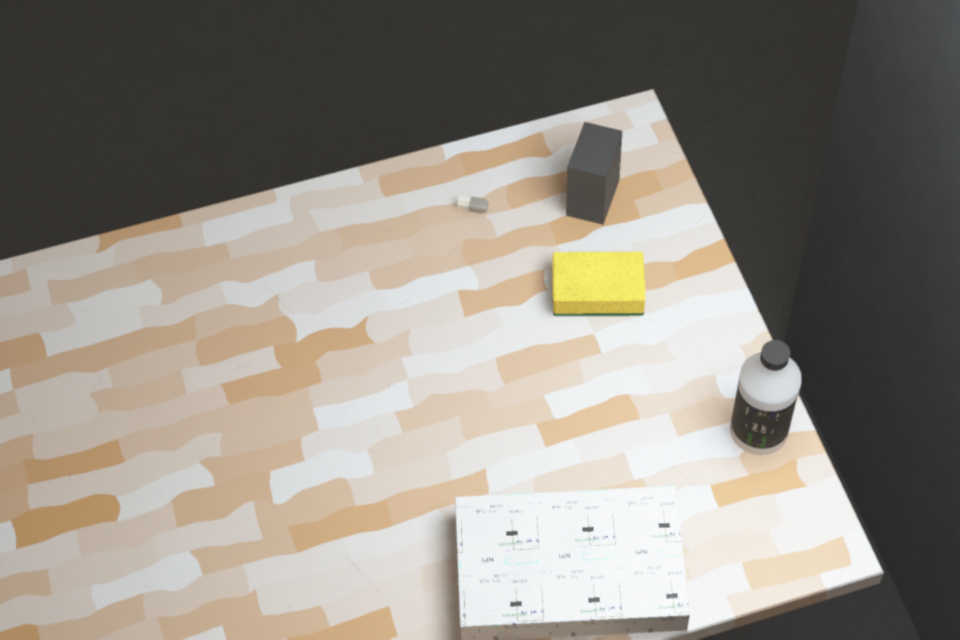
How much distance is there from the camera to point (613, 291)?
205.3 cm

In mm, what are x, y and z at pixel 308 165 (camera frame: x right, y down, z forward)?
(-311, -280, 3211)

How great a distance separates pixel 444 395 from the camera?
2.03 m

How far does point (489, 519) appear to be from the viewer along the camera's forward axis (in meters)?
1.89

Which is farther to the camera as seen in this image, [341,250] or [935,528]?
[935,528]

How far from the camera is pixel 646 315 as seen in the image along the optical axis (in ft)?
6.81

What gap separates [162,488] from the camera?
6.468 feet

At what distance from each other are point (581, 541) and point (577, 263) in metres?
0.36

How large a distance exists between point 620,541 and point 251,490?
0.41 metres

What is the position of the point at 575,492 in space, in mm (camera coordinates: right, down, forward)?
(103, 186, 1907)

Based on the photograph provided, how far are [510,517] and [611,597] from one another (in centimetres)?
14.0

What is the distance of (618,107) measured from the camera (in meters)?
2.25

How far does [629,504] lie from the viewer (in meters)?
1.90

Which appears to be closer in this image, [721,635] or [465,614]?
[465,614]

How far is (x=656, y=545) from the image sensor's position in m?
1.87

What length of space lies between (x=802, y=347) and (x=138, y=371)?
1.22m

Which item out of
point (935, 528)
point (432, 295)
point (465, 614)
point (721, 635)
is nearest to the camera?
point (465, 614)
